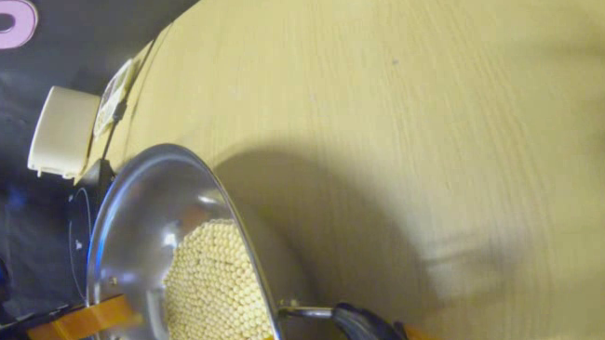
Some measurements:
Weighing point (112, 150) against point (303, 12) for camera distance, the nearer is point (303, 12).
Of the two, point (297, 222) and point (183, 213), the farther is point (183, 213).
The distance from the camera to the pot at (142, 215) is 25.0 cm.
